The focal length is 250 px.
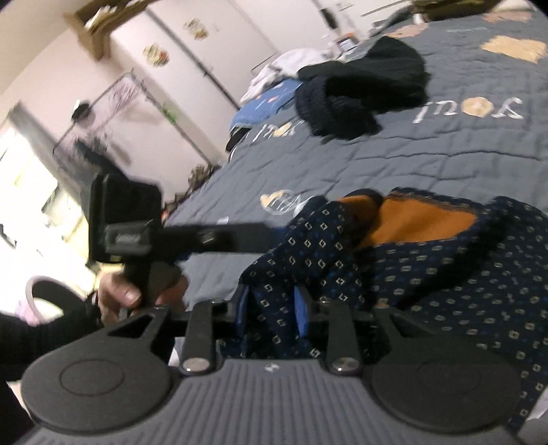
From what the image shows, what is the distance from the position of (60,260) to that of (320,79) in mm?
4232

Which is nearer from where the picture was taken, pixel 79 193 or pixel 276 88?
pixel 276 88

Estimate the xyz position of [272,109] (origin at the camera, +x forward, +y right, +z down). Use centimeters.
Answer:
(96.1, 0.4, -50.0)

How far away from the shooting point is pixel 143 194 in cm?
22.1

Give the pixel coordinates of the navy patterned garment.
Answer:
(427, 273)

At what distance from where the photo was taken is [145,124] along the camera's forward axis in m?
2.004

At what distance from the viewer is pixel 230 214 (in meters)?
0.536

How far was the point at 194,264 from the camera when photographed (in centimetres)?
49.1

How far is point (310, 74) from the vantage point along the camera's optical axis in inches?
20.02

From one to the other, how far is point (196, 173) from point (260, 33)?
1507mm

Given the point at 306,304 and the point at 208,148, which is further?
the point at 208,148

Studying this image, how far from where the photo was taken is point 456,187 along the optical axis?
227mm

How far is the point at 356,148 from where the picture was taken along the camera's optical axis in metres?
0.402

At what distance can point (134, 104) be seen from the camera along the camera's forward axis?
6.200 feet

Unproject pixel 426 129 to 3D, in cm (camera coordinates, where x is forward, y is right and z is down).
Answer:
(31.5, 23.5, -15.6)

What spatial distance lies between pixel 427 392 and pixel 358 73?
484 millimetres

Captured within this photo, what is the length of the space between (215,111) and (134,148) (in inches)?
33.04

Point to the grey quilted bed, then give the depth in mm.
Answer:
[394, 161], 322 mm

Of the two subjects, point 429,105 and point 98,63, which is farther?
point 98,63
